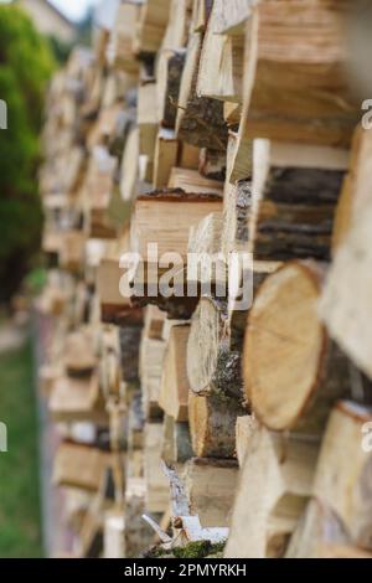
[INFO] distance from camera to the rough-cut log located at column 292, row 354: 83 cm.
